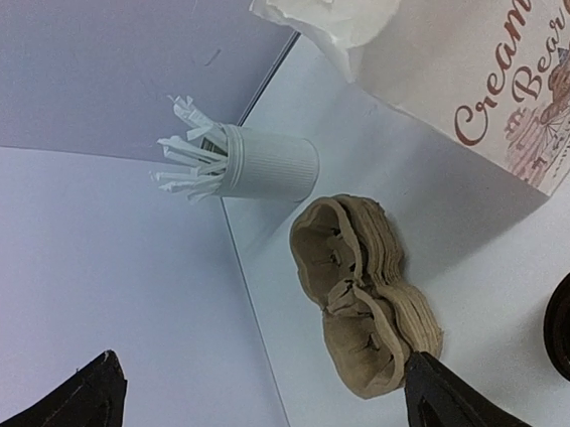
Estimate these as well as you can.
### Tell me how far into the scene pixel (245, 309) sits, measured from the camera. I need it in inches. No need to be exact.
27

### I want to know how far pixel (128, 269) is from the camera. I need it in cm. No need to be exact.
59

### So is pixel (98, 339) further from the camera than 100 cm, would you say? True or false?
false

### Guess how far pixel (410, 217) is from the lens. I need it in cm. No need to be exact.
39

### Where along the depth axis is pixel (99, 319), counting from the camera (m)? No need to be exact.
0.50

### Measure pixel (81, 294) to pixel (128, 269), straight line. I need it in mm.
106

